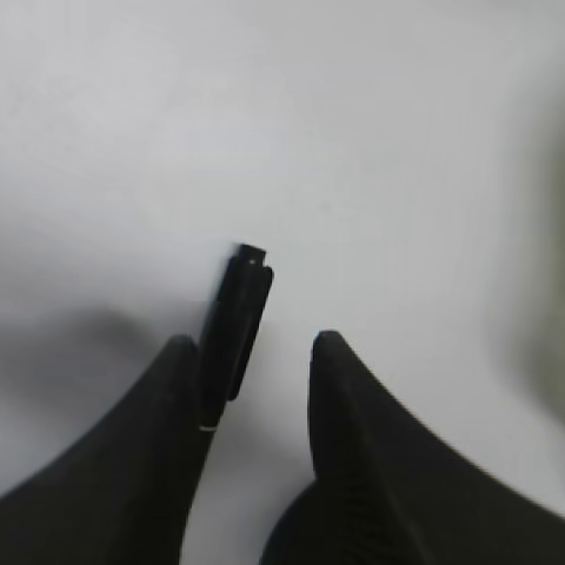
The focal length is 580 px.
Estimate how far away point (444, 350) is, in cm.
18.1
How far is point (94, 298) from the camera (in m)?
0.149
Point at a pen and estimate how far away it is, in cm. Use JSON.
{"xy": [236, 331], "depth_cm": 15.3}
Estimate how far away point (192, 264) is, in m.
0.155
